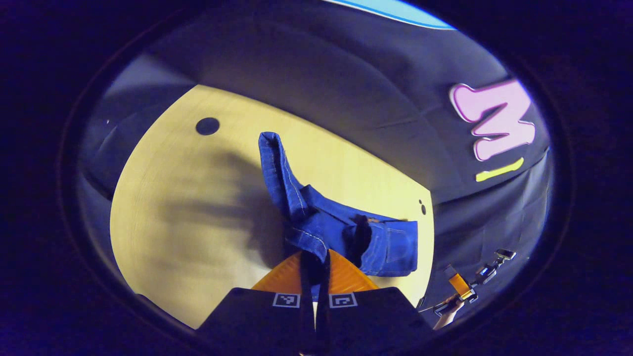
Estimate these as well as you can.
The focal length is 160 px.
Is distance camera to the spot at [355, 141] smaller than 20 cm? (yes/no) No
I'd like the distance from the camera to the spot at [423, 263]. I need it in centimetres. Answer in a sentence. By my estimate, the spot at [423, 263] is 50 cm from the camera.
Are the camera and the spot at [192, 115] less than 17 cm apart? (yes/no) No
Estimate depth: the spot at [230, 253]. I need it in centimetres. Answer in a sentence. The depth of the spot at [230, 253] is 21 cm.
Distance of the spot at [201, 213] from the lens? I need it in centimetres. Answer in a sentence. The estimated depth of the spot at [201, 213] from the camera is 21 cm.
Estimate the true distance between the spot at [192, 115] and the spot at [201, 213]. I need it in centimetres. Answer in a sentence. The straight-line distance between the spot at [192, 115] and the spot at [201, 213] is 26 cm.
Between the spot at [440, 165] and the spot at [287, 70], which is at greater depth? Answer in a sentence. From the camera's viewpoint, the farther of the spot at [440, 165] and the spot at [287, 70] is the spot at [440, 165].
